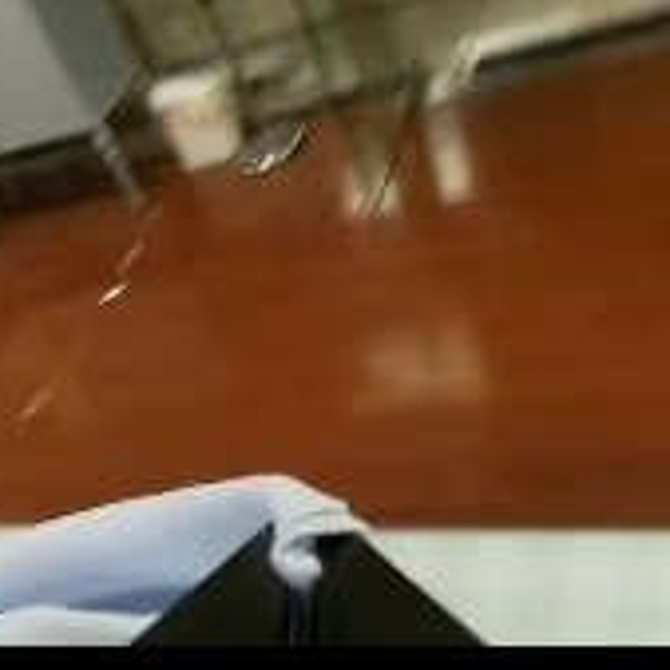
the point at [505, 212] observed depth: 204.2 cm
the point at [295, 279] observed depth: 213.9 cm
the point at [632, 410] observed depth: 153.3 cm
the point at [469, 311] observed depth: 184.9 cm
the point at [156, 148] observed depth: 276.9 cm
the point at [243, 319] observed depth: 209.1 cm
